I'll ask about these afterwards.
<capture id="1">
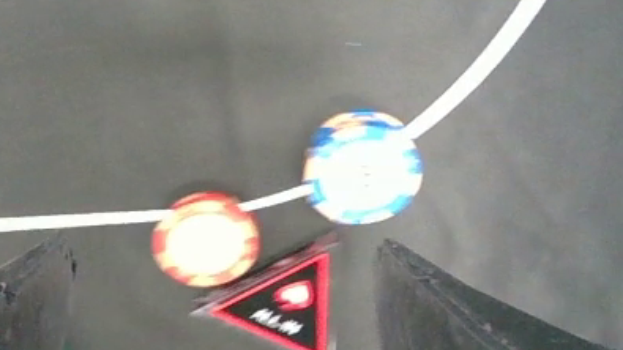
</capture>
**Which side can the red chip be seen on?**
left

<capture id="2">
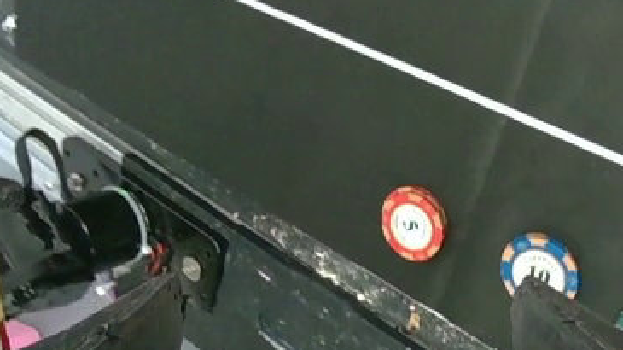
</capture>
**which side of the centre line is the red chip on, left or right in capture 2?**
right

